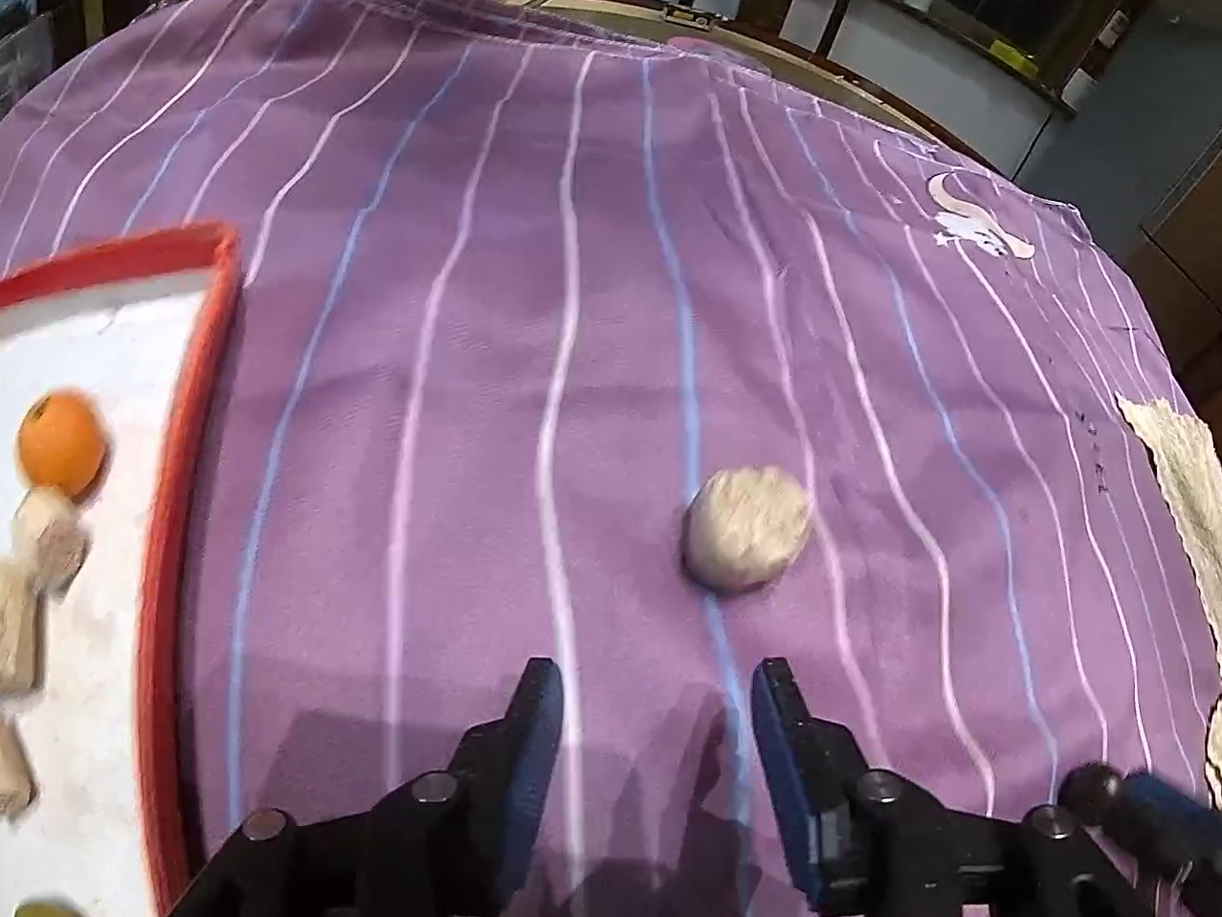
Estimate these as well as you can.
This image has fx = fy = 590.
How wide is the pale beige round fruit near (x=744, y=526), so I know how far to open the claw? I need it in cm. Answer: 3.4 cm
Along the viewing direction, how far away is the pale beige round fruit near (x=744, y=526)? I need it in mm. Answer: 150 mm
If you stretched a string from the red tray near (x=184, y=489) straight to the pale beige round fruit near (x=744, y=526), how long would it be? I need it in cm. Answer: 15.2 cm
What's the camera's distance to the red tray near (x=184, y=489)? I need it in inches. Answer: 4.7 in
